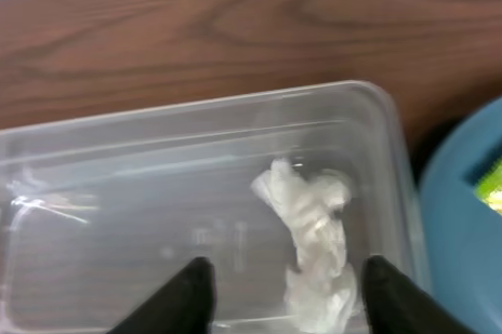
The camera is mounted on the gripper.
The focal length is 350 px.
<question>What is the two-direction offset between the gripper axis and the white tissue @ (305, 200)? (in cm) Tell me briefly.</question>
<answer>Go 1.4 centimetres to the right and 6.0 centimetres down.</answer>
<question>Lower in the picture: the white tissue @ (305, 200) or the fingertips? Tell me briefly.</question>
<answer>In the picture, the fingertips appear lower than the white tissue @ (305, 200).</answer>
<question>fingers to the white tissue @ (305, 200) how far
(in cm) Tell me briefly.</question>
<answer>I estimate 13.8 centimetres.</answer>
